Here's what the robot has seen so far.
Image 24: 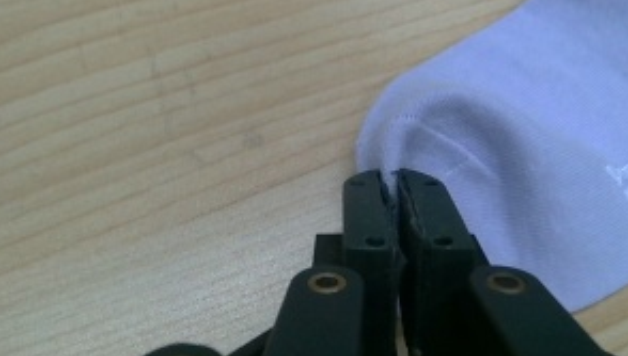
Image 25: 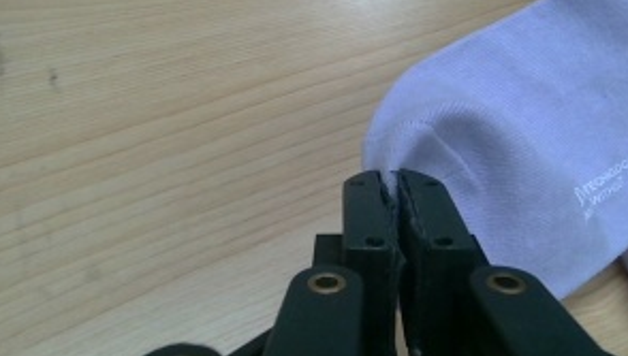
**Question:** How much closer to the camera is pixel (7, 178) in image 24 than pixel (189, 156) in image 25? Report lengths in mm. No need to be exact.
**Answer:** 74 millimeters

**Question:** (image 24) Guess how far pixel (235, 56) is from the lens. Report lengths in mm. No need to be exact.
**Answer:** approx. 140 millimeters

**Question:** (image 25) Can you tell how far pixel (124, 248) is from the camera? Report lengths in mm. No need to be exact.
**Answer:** approx. 176 millimeters

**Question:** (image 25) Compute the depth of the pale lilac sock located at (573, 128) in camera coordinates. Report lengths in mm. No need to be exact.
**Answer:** approx. 126 millimeters

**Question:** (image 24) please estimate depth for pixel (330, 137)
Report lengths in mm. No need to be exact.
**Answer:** approx. 129 millimeters

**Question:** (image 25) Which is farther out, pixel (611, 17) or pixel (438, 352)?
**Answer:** pixel (611, 17)

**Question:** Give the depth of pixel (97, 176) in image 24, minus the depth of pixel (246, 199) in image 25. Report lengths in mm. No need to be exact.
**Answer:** -64 millimeters

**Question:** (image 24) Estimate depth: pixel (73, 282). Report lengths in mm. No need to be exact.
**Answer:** approx. 113 millimeters

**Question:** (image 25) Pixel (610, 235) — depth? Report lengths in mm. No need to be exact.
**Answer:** approx. 120 millimeters

